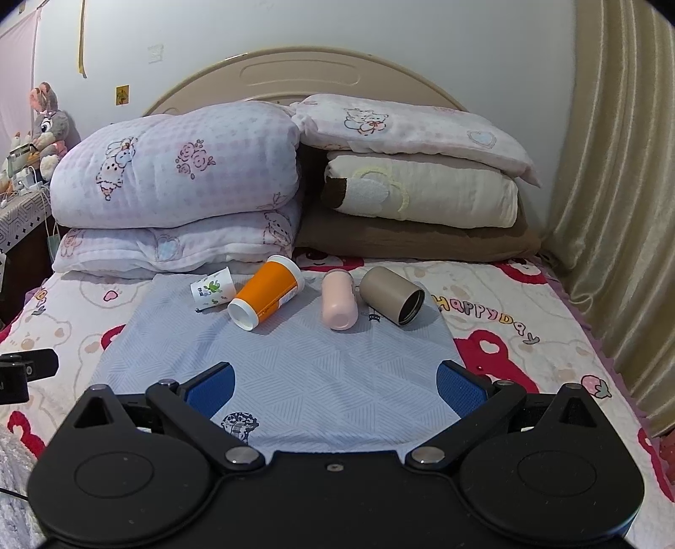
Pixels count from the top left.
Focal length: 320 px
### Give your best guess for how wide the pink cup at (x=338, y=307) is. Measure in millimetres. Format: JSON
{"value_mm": 56}

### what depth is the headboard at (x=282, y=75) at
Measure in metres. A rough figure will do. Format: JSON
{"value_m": 0.85}

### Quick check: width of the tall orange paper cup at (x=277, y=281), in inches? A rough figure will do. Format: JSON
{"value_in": 3}

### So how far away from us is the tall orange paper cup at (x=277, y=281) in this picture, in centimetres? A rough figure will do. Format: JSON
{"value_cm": 54}

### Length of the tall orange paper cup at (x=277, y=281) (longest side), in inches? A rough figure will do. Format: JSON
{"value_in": 6}

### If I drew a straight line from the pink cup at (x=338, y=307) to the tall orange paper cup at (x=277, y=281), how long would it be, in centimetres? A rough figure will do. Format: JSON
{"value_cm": 12}

